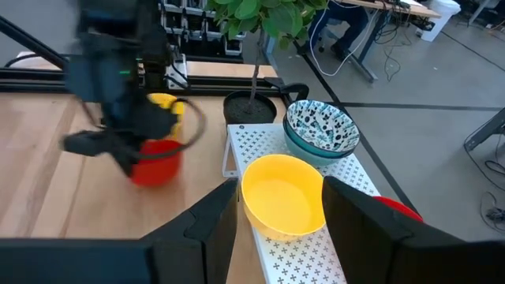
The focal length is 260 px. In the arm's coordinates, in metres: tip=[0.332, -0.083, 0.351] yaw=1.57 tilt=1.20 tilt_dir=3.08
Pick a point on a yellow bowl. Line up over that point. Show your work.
Yellow bowl: at (282, 193)
Going straight down, the gripper lands: below the picture
Gap right in the picture ≈ 0.064 m
Gap up in the picture ≈ 0.157 m
Picture right, in the arm's axes = (cos(yaw), sin(yaw)) = (cos(1.57), sin(1.57)) = (0.001, 1.000)
Picture up, in the arm's axes = (-sin(yaw), cos(yaw)) = (-1.000, 0.001)
Move = gap right · picture right + gap up · picture up = 0.064 · (0.001, 1.000) + 0.157 · (-1.000, 0.001) = (-0.157, 0.064) m
Goal = tip + move = (0.332, -0.083) + (-0.157, 0.064) = (0.175, -0.019) m
Distance to move = √((-0.157)² + 0.064²) = 0.170 m
Lined up before moving (within 0.02 m)? 0.170 ≥ 0.02, so no
